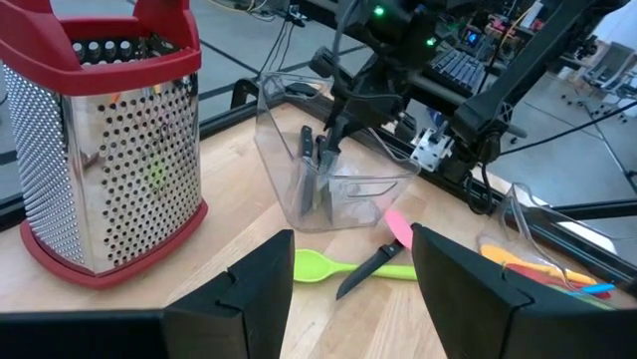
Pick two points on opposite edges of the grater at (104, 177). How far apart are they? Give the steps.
Physical span ≈ 21.5 cm
Opposite edges: (99, 19), (109, 285)
Span in pixels = √((109 − 99)² + (285 − 19)²) = 266 px
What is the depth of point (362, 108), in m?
0.394
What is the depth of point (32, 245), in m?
0.276
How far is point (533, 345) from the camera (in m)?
0.052
